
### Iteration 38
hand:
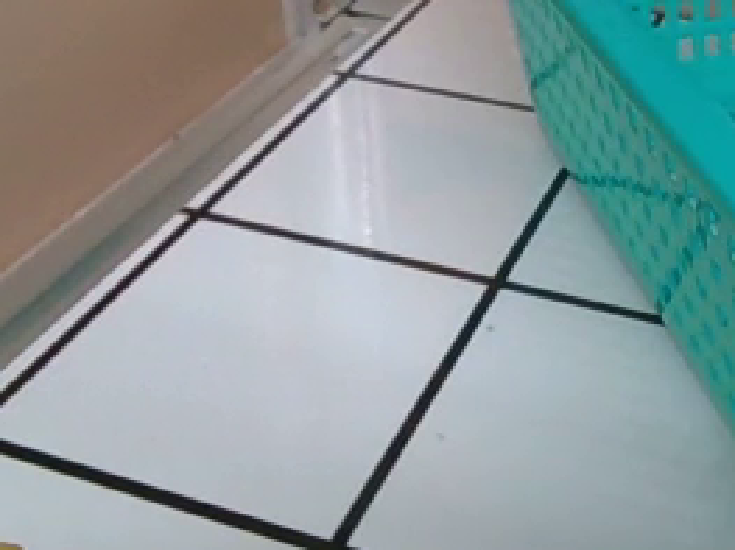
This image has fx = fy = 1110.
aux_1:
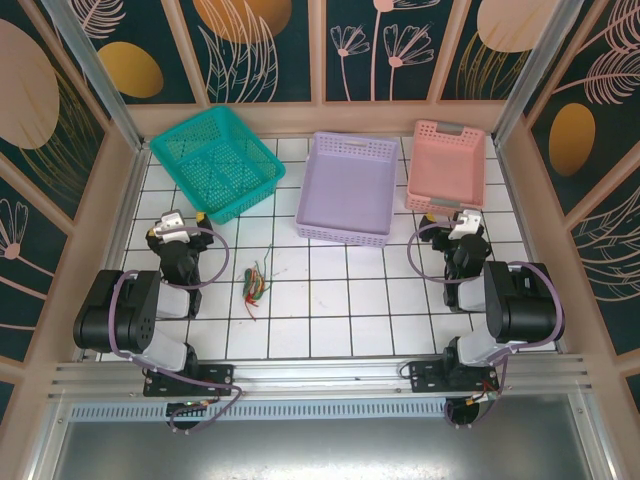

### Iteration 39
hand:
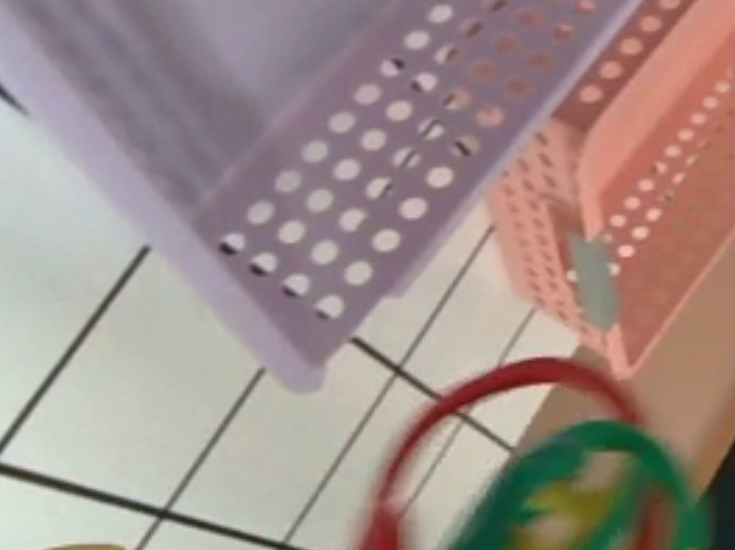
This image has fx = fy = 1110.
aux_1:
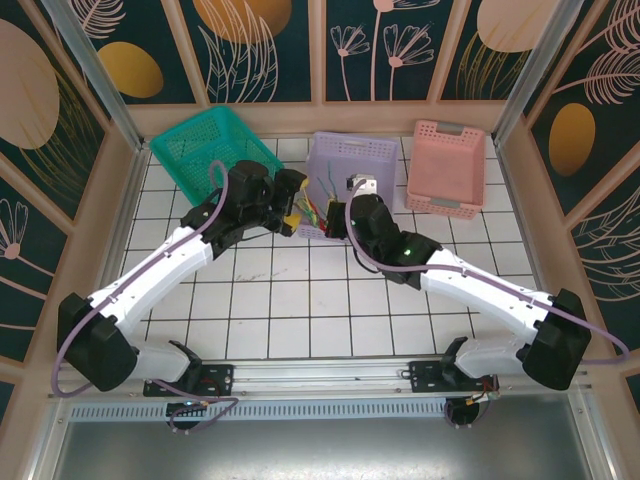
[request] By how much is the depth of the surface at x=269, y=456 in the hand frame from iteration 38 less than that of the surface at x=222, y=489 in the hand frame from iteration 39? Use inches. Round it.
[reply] 9 inches
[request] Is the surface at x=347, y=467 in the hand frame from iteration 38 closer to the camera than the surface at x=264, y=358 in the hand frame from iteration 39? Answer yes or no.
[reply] Yes
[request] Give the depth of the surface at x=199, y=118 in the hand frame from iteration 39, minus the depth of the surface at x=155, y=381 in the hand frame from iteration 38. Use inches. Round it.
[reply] 3 inches
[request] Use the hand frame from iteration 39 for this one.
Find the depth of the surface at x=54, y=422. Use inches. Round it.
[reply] Approximately 16 inches
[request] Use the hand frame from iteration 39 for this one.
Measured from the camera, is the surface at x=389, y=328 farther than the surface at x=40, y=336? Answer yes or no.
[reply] Yes
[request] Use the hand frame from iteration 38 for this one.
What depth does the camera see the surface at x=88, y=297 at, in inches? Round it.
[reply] Approximately 13 inches
